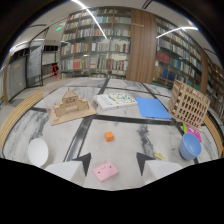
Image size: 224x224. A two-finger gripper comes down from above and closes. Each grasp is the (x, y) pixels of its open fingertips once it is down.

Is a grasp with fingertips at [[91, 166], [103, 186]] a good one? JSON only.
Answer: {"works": true}

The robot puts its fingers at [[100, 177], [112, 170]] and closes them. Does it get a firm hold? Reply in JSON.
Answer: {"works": false, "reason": "too_narrow"}

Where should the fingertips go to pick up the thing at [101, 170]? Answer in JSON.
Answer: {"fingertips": [[99, 164], [111, 180]]}

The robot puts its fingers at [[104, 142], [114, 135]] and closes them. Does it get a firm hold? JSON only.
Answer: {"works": true}

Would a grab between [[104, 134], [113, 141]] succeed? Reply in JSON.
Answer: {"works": true}

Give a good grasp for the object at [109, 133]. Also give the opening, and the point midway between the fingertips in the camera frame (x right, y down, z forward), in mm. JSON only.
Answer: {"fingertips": [[102, 140], [114, 135]], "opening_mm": 59, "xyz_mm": [-14, 105, 352]}

